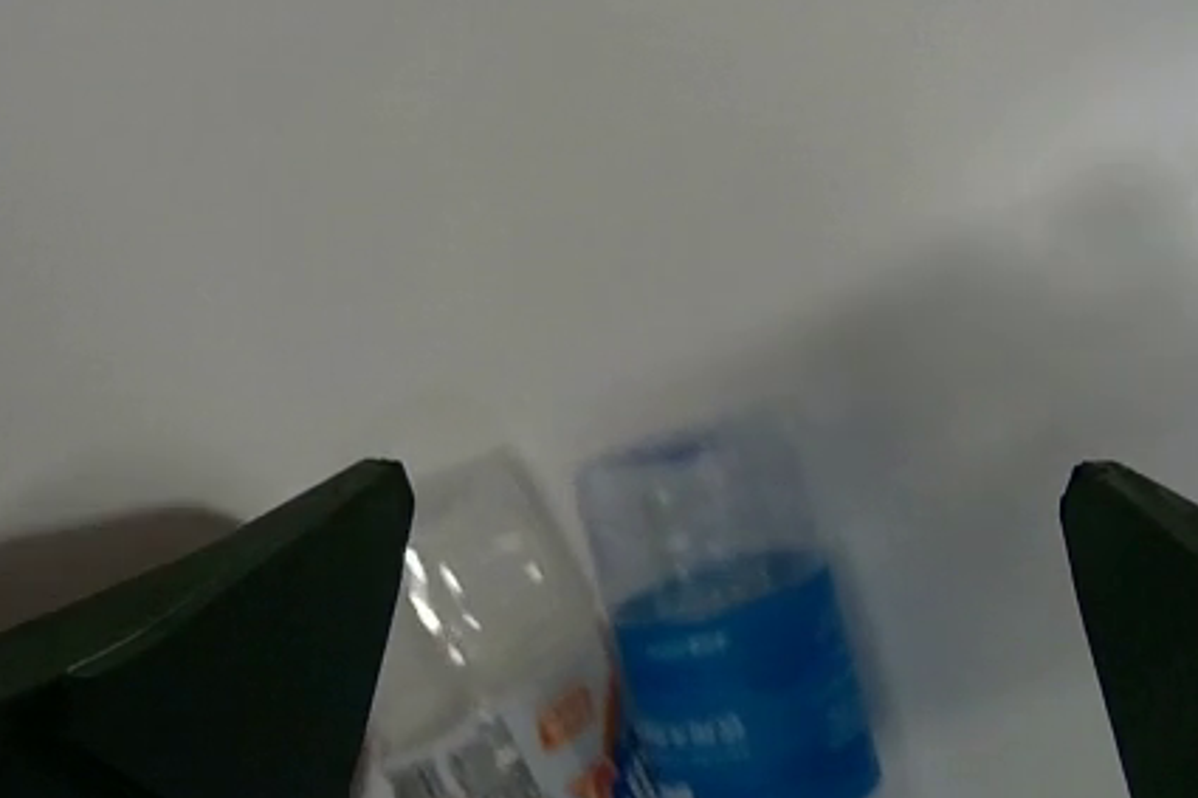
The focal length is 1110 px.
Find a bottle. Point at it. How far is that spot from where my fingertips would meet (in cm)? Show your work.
Where the fingertips would meet: at (732, 479), depth ~ 14.9 cm
Bottle: at (697, 517), depth ~ 35.0 cm
Ahead = object depth - fingertip depth = 35.0 - 14.9 = 20.1 cm
Right of the fingertips ~ -1.5 cm
Down from the fingertips ~ 4.1 cm
Straight-line distance = sqrt(ahead**2 + right**2 + down**2) = sqrt(20.1**2 + (-1.5)**2 + 4.1**2) = 20.6 cm
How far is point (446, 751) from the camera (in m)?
0.31
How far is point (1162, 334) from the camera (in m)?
0.30
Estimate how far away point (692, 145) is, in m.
0.34
